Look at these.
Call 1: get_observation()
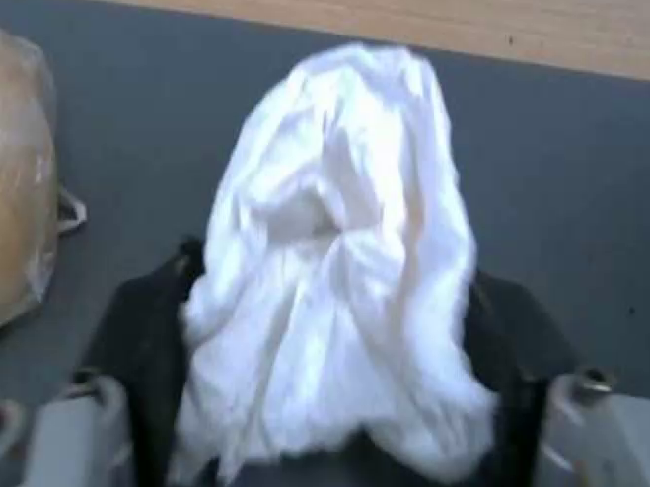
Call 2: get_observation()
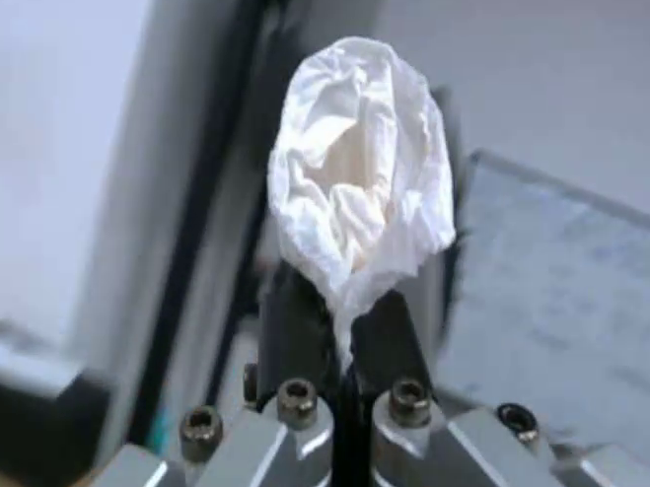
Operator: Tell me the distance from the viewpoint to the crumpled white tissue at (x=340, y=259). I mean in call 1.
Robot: roughly 11.1 cm
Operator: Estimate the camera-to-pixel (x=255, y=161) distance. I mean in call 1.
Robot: roughly 11.0 cm
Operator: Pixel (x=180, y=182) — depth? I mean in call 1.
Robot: roughly 14.7 cm
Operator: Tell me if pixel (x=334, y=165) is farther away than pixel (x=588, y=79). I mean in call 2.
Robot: no
